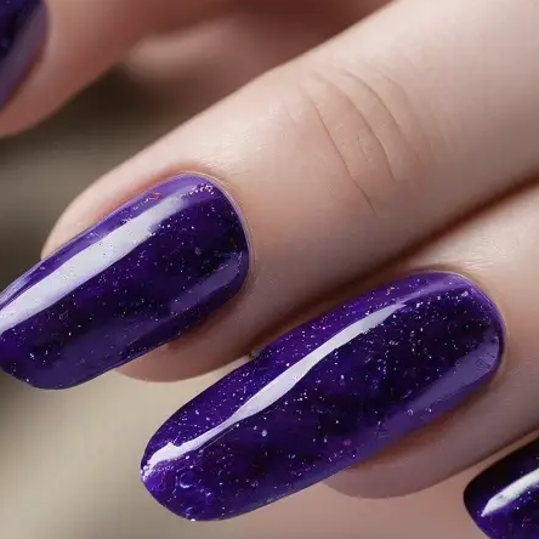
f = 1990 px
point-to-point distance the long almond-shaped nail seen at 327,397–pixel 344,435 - 0.003 m
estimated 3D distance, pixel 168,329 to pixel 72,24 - 0.023 m
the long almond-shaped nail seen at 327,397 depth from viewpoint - 0.123 m
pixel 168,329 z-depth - 0.122 m
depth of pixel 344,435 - 0.124 m
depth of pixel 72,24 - 0.131 m
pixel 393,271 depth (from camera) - 0.131 m
